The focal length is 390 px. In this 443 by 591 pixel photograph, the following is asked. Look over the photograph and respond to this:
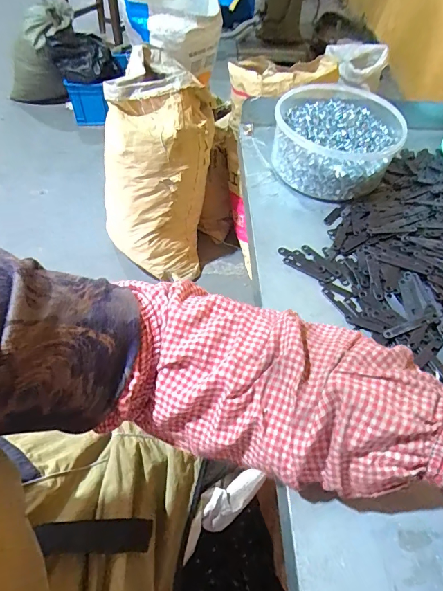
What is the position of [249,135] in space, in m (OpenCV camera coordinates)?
(0.039, -0.223, 0.546)

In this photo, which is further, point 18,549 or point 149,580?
point 149,580

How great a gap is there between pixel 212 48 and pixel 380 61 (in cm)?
96.2

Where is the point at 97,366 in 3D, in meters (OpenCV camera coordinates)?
(-0.076, 0.043, 0.240)

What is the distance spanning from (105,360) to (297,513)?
167 millimetres

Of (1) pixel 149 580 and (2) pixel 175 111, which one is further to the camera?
(2) pixel 175 111

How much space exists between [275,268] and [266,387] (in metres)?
0.174

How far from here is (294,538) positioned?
260mm

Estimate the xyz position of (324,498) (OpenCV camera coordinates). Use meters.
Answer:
(0.072, 0.142, 0.275)

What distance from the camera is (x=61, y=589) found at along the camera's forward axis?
1.103 ft

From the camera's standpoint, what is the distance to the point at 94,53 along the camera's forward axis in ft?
6.415

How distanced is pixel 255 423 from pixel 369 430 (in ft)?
0.230

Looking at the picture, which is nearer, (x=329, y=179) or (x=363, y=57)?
(x=329, y=179)

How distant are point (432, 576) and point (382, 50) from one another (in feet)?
7.242

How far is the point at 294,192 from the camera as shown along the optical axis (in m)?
0.476

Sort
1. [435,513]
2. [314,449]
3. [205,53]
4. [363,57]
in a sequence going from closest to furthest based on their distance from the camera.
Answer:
[314,449] < [435,513] < [205,53] < [363,57]

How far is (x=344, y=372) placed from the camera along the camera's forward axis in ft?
0.764

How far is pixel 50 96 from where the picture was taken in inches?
81.15

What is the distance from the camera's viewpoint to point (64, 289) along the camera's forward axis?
0.236 meters

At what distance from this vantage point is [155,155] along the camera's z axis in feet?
3.652

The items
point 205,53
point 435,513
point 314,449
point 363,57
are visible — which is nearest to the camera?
point 314,449

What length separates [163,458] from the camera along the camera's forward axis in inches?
20.45

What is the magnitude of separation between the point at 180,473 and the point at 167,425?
0.275 metres
